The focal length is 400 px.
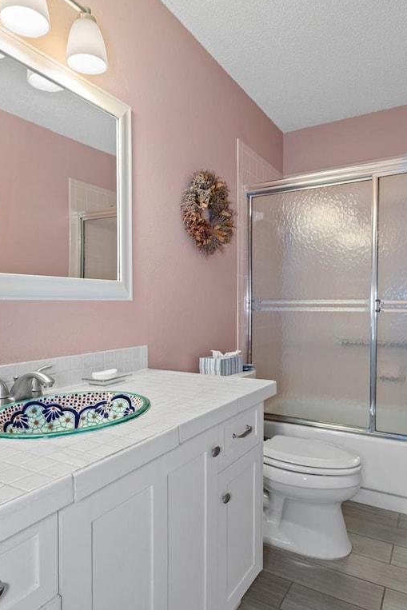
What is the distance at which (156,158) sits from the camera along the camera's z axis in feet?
5.84

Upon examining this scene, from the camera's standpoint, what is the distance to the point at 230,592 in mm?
1272

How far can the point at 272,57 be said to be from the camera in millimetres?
2252

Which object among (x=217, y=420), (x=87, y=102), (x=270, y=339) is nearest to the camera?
(x=217, y=420)

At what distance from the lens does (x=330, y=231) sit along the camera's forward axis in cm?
243

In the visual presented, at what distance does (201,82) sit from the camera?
213 centimetres

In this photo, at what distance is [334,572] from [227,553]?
0.69 metres

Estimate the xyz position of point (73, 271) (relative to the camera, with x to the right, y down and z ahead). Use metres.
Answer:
(-0.45, -0.12, 1.38)

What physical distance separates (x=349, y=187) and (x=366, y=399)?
1.24 metres

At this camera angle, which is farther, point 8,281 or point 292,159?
point 292,159

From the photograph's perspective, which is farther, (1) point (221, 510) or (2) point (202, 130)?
(2) point (202, 130)

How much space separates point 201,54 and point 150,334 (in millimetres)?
1540

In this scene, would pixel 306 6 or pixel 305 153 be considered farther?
pixel 305 153

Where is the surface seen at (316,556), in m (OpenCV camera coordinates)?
(0.48, 1.08, 1.74)

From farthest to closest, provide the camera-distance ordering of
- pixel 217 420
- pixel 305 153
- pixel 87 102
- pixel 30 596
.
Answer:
1. pixel 305 153
2. pixel 87 102
3. pixel 217 420
4. pixel 30 596

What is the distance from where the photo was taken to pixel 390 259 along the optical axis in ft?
7.30

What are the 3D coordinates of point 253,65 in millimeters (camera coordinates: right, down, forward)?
(290, -1405, 2319)

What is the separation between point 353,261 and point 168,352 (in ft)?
4.07

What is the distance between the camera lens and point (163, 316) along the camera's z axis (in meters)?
1.84

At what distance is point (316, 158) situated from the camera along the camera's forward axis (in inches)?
124

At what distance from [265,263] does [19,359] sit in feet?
5.88

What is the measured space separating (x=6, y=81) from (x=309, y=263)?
73.6 inches

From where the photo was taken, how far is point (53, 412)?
1.14 meters
